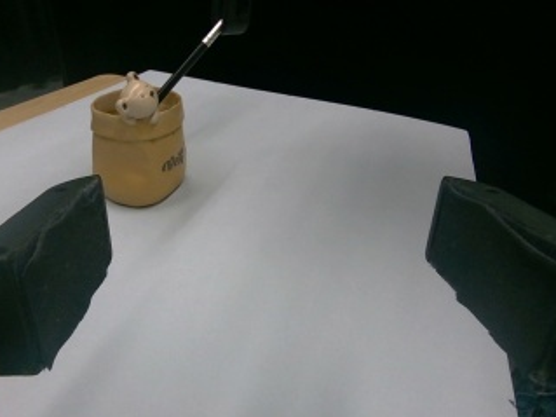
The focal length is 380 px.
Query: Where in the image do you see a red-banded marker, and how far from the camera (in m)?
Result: I can't find the red-banded marker in this picture.
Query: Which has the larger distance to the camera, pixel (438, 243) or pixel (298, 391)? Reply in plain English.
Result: pixel (298, 391)
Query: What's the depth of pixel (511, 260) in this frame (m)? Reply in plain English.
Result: I'd estimate 0.078 meters.
